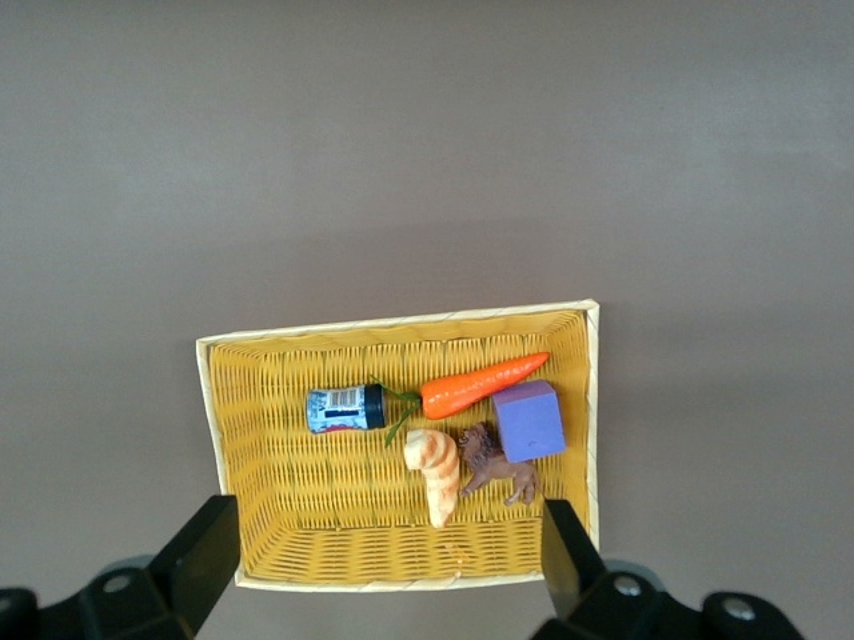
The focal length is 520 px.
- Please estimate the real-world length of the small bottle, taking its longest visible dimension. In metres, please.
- 0.077 m
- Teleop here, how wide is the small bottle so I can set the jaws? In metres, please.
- 0.042 m
